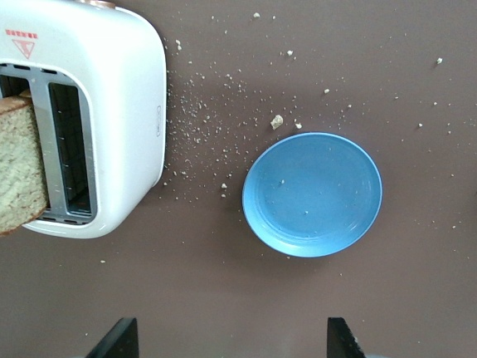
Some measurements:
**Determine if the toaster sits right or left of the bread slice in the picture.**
right

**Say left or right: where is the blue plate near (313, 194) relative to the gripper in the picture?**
right

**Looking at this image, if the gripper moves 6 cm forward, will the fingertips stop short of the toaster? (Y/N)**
Y

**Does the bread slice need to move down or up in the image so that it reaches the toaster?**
up

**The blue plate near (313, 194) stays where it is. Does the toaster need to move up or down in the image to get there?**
down

